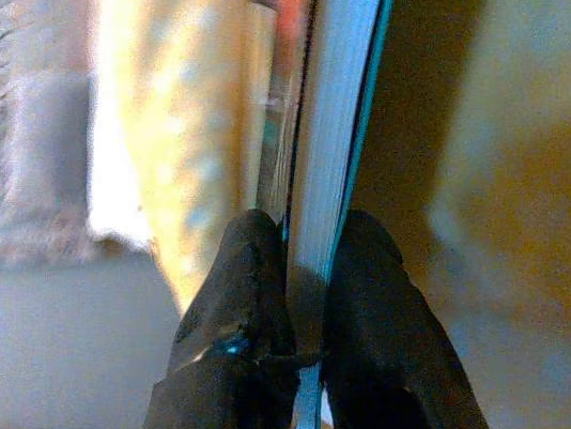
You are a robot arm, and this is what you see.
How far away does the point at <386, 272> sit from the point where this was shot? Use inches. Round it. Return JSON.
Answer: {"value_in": 3}
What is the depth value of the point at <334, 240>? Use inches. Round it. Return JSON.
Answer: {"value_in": 3}
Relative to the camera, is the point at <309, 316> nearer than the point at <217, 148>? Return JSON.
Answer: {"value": true}
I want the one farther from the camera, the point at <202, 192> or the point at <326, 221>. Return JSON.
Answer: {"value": "point at <202, 192>"}
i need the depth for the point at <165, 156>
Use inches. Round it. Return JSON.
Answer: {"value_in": 8}
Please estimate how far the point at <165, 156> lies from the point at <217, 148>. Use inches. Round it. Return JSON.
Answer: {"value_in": 1}
